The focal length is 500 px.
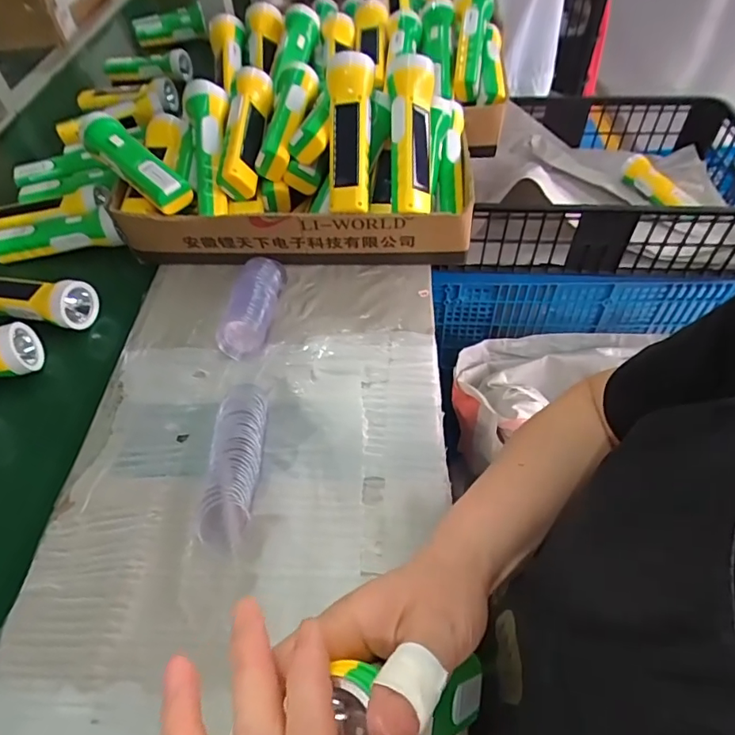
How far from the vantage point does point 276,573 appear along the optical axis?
392mm

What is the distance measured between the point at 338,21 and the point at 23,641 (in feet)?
2.67

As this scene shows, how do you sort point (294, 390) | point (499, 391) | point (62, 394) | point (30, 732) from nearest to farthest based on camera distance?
point (30, 732), point (294, 390), point (62, 394), point (499, 391)

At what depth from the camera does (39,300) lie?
556mm

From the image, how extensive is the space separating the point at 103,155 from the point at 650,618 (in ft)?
2.17

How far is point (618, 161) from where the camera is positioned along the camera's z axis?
103.4 cm

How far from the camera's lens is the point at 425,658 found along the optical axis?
0.647 ft

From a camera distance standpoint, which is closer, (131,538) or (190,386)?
(131,538)

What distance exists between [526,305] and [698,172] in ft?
1.49

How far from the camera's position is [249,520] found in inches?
16.28

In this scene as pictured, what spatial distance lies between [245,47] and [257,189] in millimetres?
293

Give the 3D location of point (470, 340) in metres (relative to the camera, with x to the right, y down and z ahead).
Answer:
(0.211, -0.056, 1.025)

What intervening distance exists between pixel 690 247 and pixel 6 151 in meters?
1.19

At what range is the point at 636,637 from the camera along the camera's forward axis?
0.662 ft

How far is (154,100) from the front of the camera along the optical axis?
2.664 feet

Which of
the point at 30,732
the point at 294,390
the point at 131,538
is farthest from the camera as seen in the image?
the point at 294,390

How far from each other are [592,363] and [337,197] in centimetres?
55.1

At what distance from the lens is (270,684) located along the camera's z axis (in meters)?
0.19

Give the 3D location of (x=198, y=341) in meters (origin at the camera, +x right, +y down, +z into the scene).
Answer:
(-0.183, -0.028, 0.542)

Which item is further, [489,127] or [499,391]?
[499,391]

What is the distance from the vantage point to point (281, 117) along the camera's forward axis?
0.56m

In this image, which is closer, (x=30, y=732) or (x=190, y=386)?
(x=30, y=732)

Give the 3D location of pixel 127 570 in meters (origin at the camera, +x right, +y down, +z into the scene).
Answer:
(-0.190, 0.160, 0.396)
